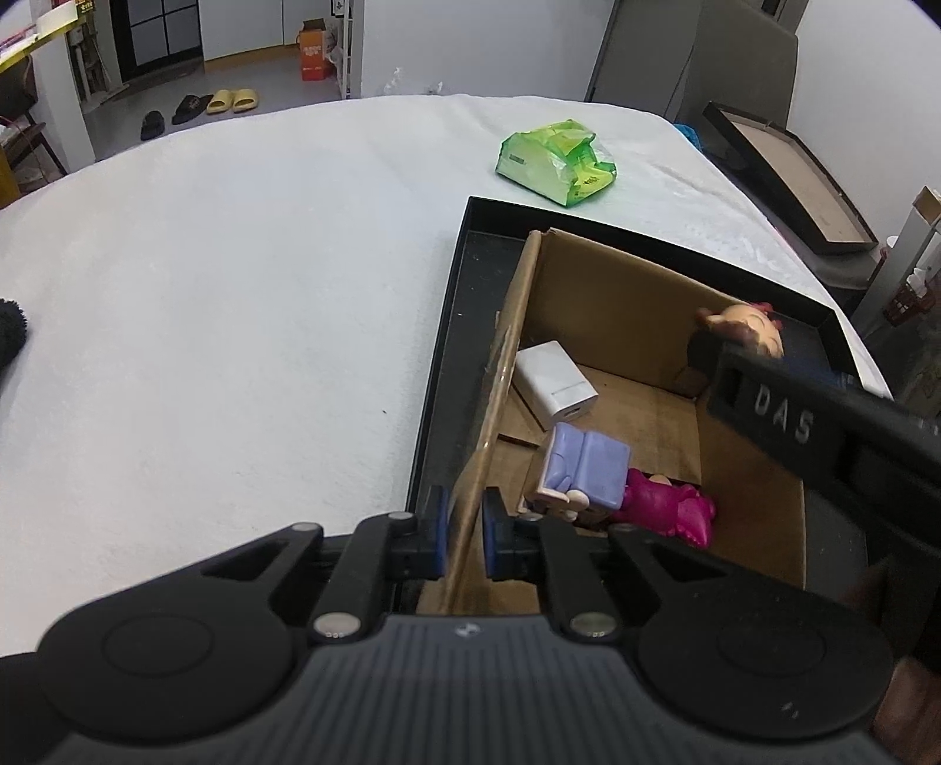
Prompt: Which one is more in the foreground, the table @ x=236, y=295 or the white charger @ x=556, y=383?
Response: the white charger

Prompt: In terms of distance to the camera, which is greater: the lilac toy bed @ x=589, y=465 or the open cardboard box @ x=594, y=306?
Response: the open cardboard box

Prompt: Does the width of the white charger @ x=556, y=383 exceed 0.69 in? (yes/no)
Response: yes

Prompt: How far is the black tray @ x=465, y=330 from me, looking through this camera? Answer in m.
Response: 0.301 m

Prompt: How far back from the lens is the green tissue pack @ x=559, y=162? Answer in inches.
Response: 15.4 in

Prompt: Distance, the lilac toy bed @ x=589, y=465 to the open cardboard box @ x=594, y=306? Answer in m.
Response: 0.098 m

